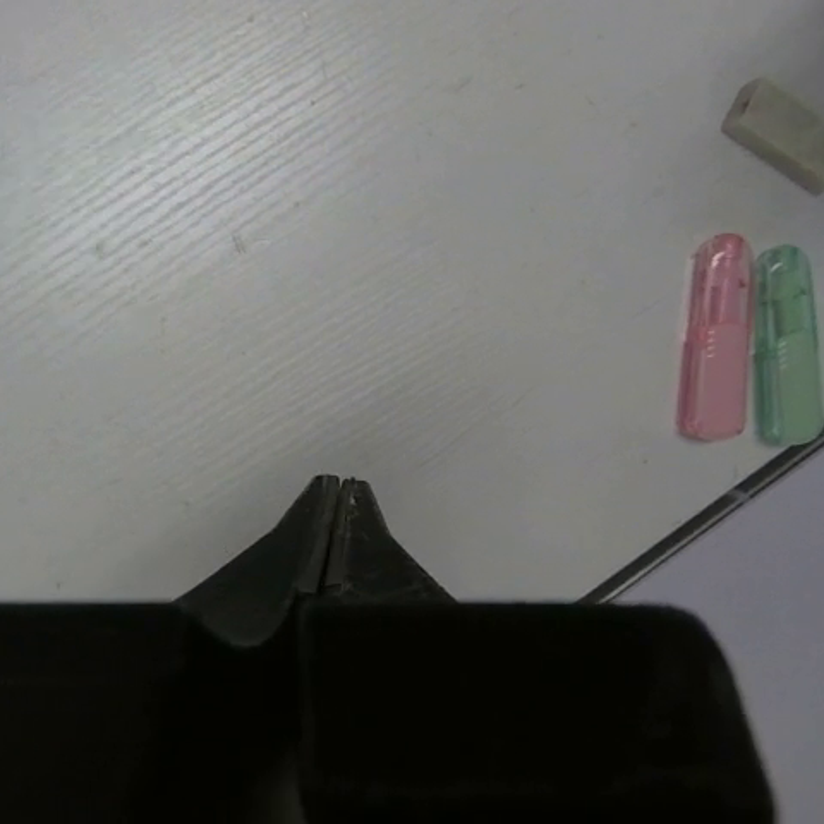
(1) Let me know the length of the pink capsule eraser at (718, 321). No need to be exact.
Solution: It's about 8 cm long.
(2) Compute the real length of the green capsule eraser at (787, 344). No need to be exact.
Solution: I make the green capsule eraser at (787, 344) about 8 cm.
